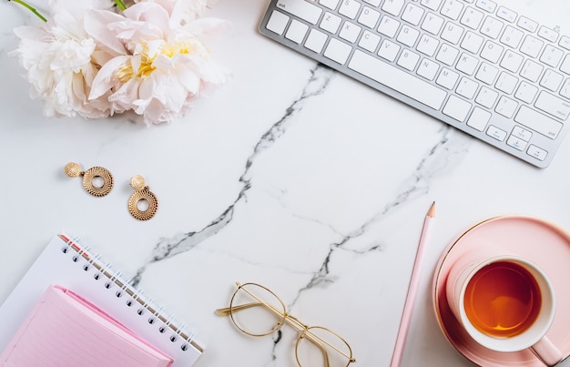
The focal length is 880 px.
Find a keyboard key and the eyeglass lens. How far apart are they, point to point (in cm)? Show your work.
Keyboard key: at (397, 80), depth ~ 76.9 cm
Eyeglass lens: at (257, 310), depth ~ 78.4 cm
Offset in the image plane ~ 23.8 cm
Depth offset = 78.4 - 76.9 = 1.5 cm
Total distance = sqrt(offset in the image plane**2 + depth offset**2) = sqrt(23.8**2 + 1.5**2) = 23.8 cm
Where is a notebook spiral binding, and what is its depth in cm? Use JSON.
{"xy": [130, 294], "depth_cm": 77.8}
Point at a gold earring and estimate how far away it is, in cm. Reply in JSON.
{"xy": [91, 178], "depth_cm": 78.1}
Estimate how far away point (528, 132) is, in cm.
76.5
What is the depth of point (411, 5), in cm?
76.7
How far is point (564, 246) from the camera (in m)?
0.752
